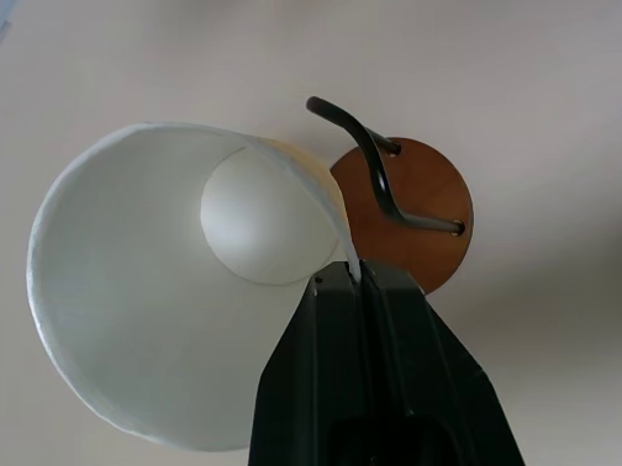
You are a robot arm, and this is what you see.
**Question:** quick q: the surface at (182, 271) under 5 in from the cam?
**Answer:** no

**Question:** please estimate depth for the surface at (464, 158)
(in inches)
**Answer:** 11.4 in

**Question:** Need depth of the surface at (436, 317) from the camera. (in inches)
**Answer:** 2.8 in

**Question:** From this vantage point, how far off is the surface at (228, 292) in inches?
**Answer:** 6.8 in

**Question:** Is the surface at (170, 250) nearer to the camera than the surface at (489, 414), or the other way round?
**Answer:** the surface at (489, 414)

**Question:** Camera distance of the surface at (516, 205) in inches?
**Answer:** 10.8 in

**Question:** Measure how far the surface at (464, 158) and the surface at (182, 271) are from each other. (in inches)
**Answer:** 7.6 in

